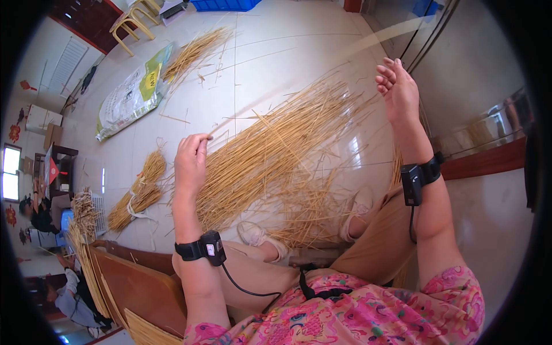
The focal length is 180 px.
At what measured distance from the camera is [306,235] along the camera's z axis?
2.232 ft

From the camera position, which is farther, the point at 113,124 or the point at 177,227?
the point at 113,124

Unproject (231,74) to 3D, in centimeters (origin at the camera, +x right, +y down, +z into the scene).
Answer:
(-20.7, -51.2, 85.5)

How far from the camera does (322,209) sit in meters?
0.689

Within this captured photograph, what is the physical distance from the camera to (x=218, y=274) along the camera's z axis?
1.048 feet

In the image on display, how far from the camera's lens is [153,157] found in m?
0.800

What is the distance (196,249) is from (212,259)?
36mm

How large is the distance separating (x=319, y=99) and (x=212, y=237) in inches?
27.85

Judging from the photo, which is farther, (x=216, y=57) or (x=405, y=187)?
(x=216, y=57)

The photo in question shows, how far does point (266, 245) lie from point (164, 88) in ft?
3.526

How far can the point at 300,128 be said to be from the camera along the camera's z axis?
0.721 m

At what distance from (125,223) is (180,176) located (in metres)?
0.962

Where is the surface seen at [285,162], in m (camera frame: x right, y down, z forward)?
(0.064, -0.024, 0.727)

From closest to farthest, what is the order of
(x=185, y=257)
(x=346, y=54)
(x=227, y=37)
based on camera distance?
(x=185, y=257) < (x=346, y=54) < (x=227, y=37)

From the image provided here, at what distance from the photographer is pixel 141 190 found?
2.441 feet

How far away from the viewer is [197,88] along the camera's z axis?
0.881 meters

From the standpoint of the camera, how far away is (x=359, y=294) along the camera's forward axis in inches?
8.63

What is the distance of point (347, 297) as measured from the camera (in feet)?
0.750

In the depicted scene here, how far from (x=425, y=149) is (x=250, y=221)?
0.693m

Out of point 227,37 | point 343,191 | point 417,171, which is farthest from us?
point 227,37

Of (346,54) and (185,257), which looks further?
(346,54)

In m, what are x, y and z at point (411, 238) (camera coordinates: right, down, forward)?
(0.276, 0.138, 0.240)

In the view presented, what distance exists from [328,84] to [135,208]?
1227mm
